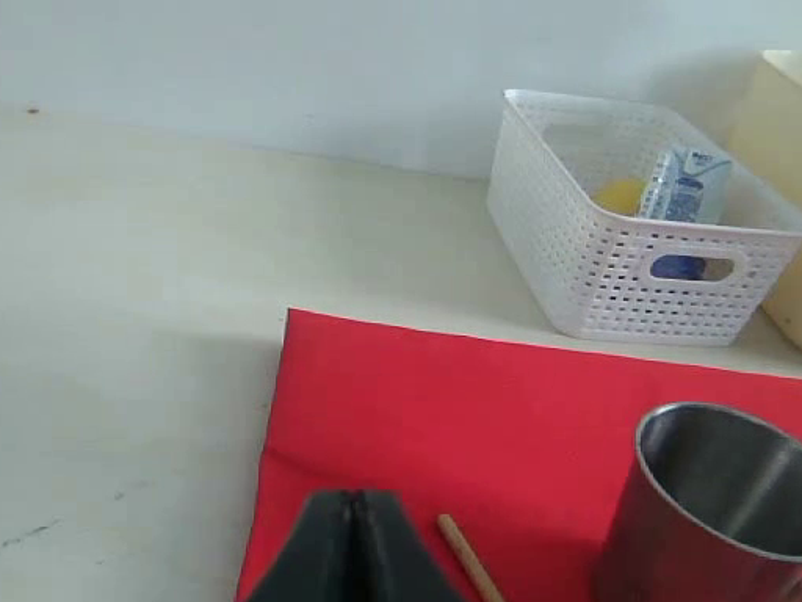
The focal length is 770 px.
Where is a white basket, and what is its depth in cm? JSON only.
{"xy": [583, 257], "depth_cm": 45.8}
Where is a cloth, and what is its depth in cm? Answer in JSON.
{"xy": [506, 438], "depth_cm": 38.8}
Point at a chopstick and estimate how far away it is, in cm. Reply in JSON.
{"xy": [469, 560], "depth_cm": 32.5}
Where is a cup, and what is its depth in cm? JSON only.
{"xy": [730, 505], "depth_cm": 31.9}
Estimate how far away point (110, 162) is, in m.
0.60
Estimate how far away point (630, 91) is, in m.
0.63
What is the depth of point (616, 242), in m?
0.44
